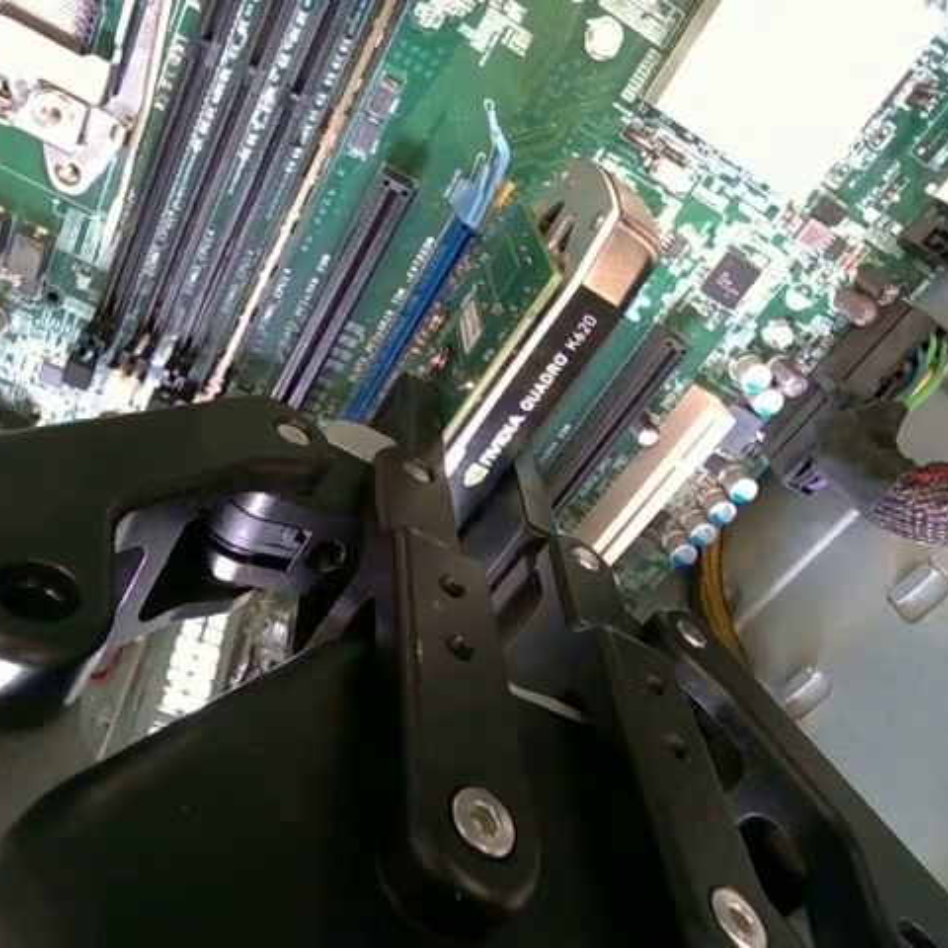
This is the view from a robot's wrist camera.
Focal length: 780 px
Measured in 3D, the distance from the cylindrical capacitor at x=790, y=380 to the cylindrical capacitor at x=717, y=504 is 0.042m.
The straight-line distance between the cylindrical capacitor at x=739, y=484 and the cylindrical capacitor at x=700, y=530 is 0.018m.
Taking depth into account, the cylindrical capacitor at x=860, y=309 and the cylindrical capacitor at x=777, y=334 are 0.020m apart.
